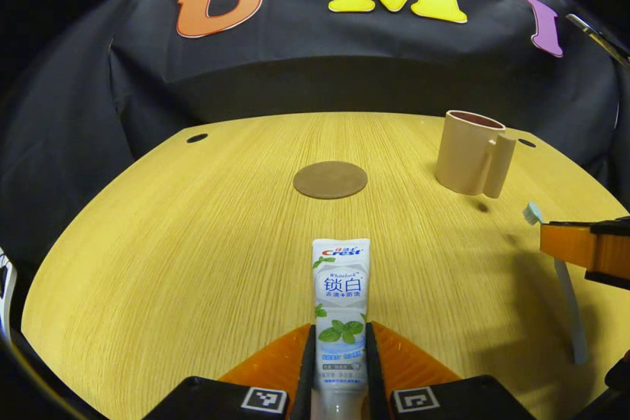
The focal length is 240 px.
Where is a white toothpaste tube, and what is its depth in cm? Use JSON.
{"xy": [339, 308], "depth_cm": 12.9}
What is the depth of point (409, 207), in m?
0.234
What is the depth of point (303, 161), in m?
0.305
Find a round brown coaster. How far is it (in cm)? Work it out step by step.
Position in the image: (330, 179)
Endpoints: (292, 180), (367, 180)
Size in the image = 367 - 292 = 75 px
Actual size: about 8.5 cm
Depth = focal length * actual size / size in the image = 240 * 8.5 / 75 = 27.2 cm
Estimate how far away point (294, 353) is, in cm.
10.5
